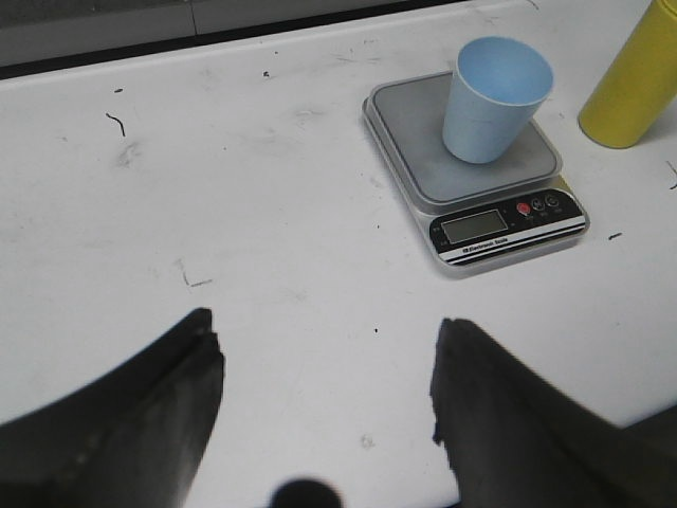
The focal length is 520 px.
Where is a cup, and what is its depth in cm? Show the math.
Location: (501, 78)
Edge pixels: (452, 72), (525, 125)
Span in pixels = √((525 − 452)² + (125 − 72)²) = 90 px
True span ≈ 7.0 cm
Depth = focal length × true span ÷ span in pixels = 520 × 7.0 ÷ 90 = 40.4 cm
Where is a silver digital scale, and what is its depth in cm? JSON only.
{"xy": [509, 211], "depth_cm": 44.7}
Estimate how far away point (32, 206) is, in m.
0.44
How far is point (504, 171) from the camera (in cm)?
45.1
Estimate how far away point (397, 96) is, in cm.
48.9
